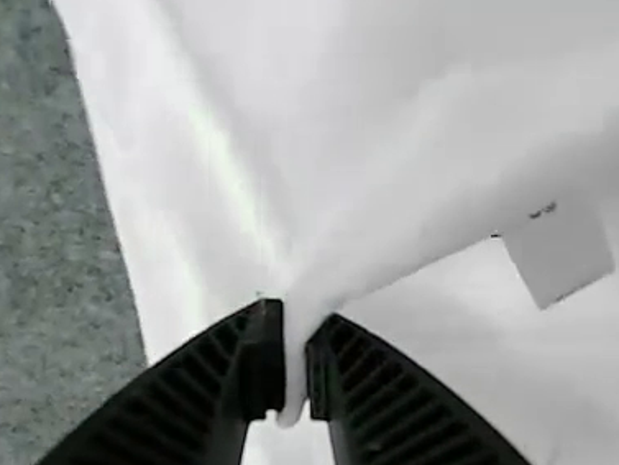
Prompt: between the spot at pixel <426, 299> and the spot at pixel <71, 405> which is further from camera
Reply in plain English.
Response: Probably the spot at pixel <71, 405>.

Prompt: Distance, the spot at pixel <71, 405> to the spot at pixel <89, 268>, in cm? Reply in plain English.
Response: approx 4.0 centimetres

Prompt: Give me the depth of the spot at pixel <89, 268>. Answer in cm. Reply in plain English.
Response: Around 17.5 centimetres.

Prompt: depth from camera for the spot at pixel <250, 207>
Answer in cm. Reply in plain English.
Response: 15.7 centimetres, roughly.

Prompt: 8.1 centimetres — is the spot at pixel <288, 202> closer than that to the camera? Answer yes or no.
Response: no

